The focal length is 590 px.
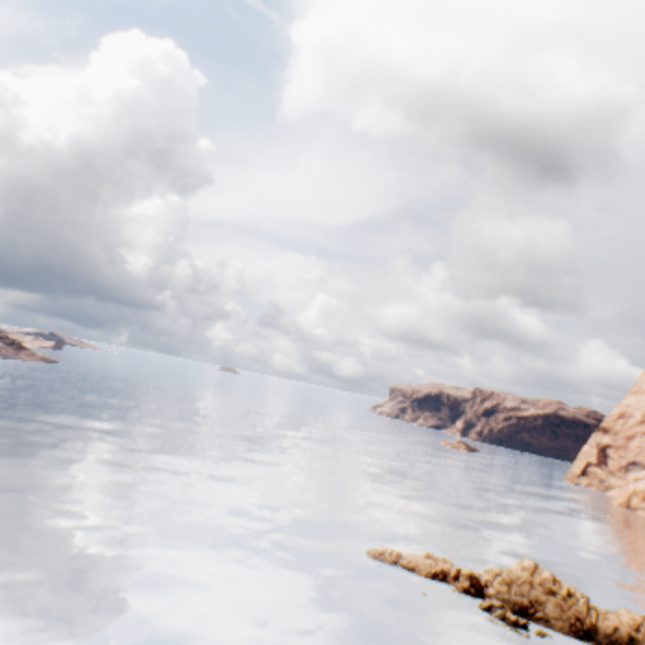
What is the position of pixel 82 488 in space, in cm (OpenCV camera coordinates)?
(-1697, 1110, 4278)

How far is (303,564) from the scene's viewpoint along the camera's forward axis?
123 ft

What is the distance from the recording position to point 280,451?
81213mm

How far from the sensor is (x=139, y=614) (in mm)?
26169

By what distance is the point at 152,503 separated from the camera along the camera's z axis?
1696 inches

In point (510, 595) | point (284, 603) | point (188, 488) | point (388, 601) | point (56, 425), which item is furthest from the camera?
point (56, 425)

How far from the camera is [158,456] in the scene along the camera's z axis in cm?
5952

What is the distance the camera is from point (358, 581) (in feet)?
121

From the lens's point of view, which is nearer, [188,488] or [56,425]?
[188,488]

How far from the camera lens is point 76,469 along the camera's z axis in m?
47.5

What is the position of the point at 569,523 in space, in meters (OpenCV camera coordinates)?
(26.60, 21.00, 73.01)

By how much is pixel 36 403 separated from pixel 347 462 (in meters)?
41.7

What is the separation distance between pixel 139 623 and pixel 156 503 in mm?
18455

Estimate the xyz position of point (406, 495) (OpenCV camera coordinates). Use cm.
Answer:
(837, 1741, 6818)

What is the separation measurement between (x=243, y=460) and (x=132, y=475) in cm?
1963

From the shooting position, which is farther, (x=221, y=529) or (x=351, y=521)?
(x=351, y=521)

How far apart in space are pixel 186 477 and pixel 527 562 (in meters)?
28.0

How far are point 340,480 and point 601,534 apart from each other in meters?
27.8

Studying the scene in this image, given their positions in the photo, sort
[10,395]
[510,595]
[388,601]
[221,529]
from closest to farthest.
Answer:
1. [388,601]
2. [510,595]
3. [221,529]
4. [10,395]

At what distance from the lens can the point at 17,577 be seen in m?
26.8

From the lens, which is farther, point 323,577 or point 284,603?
point 323,577

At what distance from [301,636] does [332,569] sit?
998 centimetres

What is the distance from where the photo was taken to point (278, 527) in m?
44.3
